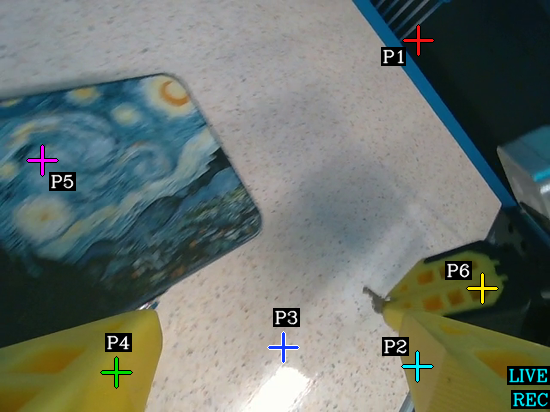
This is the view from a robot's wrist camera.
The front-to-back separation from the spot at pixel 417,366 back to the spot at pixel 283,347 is 20 centimeters.
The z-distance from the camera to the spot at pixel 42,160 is 17 centimeters.
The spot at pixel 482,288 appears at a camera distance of 17 centimeters.
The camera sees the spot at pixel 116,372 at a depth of 7 centimeters.
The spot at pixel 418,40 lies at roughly 58 centimeters from the camera.
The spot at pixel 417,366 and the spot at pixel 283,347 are 21 centimeters apart.
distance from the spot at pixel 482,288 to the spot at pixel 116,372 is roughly 18 centimeters
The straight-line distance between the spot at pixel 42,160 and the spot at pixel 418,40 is 62 centimeters.
